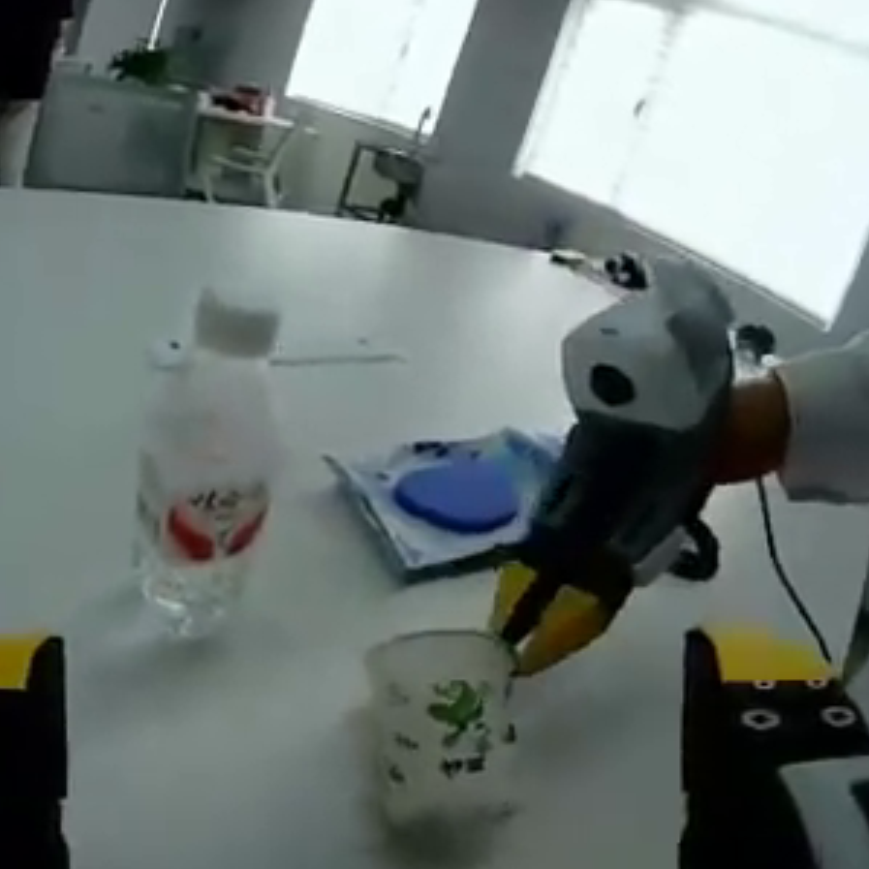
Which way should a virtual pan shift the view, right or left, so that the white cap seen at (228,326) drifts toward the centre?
left

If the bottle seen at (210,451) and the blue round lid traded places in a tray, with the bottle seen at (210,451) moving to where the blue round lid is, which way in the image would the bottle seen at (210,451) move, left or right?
right

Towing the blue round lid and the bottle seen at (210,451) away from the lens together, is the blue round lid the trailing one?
no

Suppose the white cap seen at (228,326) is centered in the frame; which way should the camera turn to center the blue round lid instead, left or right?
right

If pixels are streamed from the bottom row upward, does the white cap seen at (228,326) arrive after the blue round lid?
yes

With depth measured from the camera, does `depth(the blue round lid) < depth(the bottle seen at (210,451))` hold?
no

